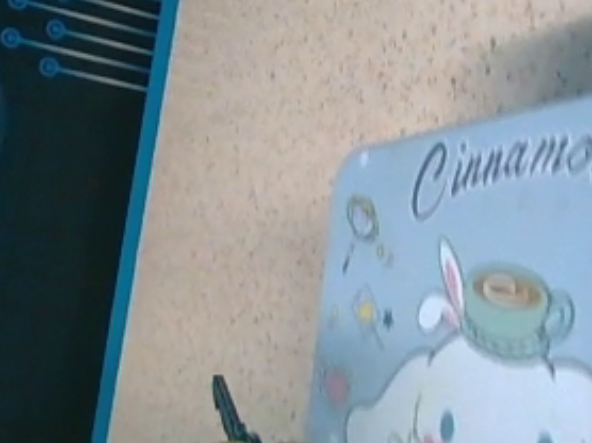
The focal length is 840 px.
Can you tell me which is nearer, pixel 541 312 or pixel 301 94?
pixel 541 312

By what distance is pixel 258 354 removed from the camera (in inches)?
19.28

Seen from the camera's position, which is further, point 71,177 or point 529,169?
point 71,177

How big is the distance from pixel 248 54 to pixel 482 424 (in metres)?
0.41

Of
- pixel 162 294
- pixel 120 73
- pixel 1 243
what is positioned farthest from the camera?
pixel 120 73

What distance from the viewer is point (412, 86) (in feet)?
1.30

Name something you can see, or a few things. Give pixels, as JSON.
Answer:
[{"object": "key", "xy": [233, 422]}]

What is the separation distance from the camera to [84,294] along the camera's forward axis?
2.552 feet

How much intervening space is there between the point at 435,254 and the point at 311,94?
260mm

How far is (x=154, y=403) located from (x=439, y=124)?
1.160ft

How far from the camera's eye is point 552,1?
32.1cm

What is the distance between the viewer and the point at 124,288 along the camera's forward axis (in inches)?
30.49

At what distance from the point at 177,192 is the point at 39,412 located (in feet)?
0.86

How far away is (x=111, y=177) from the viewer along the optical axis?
0.79 m

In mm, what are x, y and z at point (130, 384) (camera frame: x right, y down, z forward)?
(-134, 131, 675)

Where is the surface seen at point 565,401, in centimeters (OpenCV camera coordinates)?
(6.0, 4.0, 19.0)

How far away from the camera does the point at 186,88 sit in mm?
684

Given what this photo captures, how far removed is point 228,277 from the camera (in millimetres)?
545
